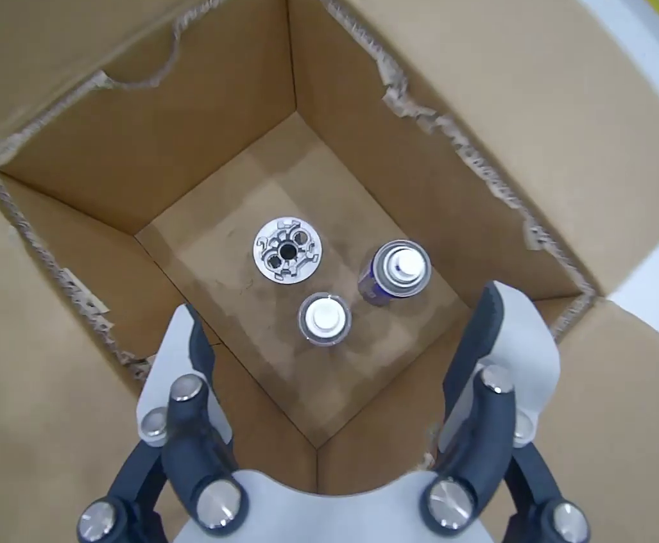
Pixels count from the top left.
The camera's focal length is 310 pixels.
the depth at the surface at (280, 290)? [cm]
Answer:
31 cm
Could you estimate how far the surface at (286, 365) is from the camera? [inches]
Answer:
12 in
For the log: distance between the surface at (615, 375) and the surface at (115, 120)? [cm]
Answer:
35 cm
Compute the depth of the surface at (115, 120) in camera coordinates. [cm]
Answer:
22 cm
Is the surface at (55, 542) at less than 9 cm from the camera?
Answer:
Nope
